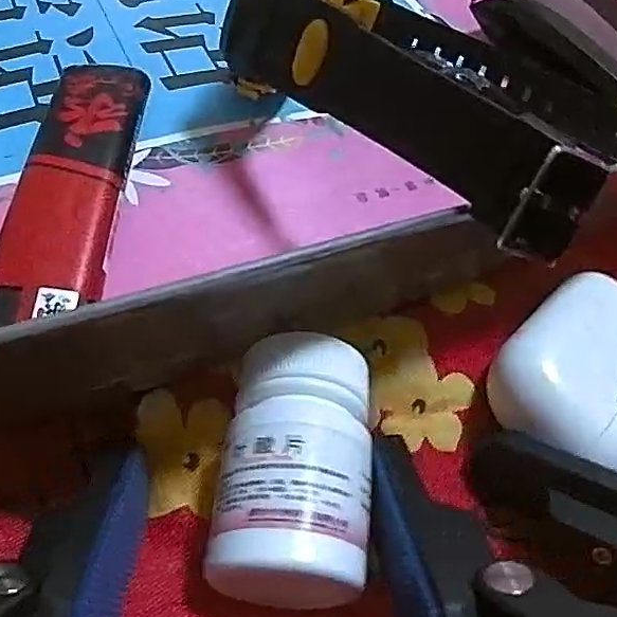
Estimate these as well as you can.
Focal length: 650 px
The white bottle at (293, 498) width? Roughly is fine. 1 in
